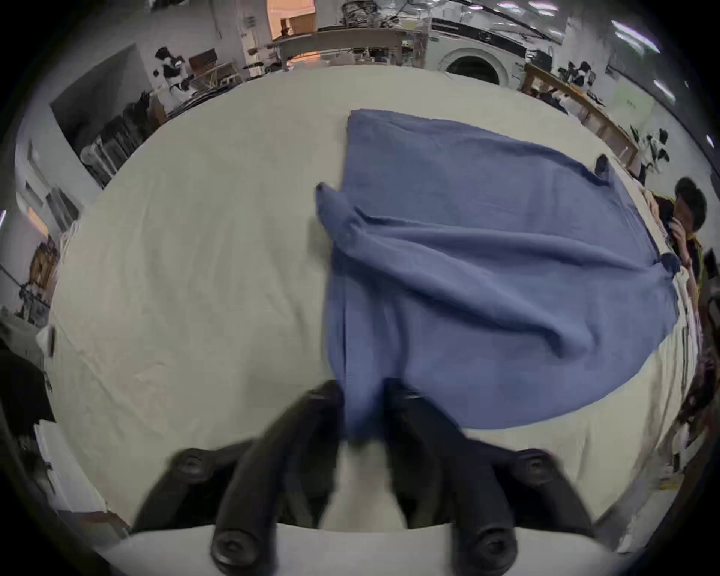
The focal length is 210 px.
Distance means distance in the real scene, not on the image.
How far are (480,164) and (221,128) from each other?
1.314 ft

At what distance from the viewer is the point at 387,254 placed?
0.404 feet

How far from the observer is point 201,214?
0.160 meters

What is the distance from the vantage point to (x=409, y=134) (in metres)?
0.192

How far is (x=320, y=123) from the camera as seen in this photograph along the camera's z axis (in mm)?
218

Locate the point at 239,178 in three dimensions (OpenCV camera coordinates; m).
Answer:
(-0.124, -0.113, 0.177)

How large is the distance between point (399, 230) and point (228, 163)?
21.8cm

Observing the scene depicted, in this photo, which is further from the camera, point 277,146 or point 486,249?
point 277,146

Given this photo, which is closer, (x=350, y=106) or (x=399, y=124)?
(x=399, y=124)

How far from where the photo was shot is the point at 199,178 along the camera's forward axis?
186mm

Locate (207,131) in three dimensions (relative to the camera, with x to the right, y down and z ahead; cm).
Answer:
(-28.3, -29.1, 25.4)

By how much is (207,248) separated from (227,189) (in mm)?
70

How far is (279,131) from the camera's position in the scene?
0.216 metres

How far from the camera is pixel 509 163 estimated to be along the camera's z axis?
0.593ft

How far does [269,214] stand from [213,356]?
0.117 metres

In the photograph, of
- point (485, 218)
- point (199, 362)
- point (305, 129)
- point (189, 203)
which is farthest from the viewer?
point (305, 129)

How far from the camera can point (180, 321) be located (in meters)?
0.125

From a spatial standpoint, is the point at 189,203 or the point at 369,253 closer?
the point at 369,253

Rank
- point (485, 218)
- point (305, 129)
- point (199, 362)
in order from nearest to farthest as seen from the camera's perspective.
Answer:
point (199, 362), point (485, 218), point (305, 129)

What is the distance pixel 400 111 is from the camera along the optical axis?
0.235 m

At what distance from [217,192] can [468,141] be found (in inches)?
10.36

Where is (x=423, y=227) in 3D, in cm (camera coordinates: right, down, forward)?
(4.2, -4.1, 13.5)

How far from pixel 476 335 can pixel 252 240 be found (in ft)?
0.577
